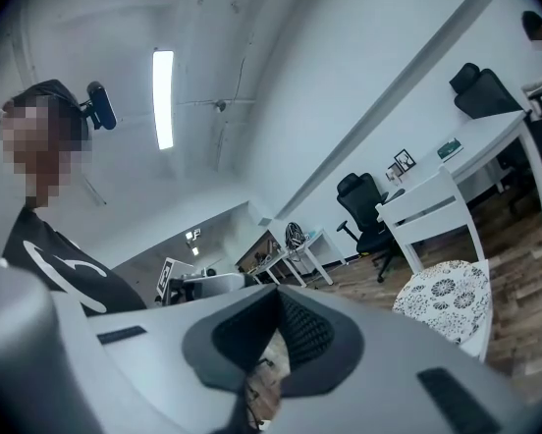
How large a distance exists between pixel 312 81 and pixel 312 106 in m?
0.328

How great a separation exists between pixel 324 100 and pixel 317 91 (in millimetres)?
153

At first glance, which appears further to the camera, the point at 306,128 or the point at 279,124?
the point at 279,124

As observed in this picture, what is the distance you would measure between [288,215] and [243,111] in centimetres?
209.4

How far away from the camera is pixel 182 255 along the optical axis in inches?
189.48

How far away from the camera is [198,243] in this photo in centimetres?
515.1

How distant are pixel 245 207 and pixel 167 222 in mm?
1672

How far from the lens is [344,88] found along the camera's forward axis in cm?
118.7

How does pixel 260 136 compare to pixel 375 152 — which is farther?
pixel 260 136

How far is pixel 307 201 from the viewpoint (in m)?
2.404

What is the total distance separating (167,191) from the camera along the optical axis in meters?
2.530

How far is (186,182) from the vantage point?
2761 mm

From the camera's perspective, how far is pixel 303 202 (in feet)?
8.120

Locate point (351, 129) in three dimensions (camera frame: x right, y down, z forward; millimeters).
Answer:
(876, -981, 1358)

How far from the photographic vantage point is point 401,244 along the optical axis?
1.861ft

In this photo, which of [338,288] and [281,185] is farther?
[281,185]

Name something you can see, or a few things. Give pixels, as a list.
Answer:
- cushion (449, 297)

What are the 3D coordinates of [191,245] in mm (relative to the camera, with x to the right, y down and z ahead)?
(-2856, 1046, 5018)
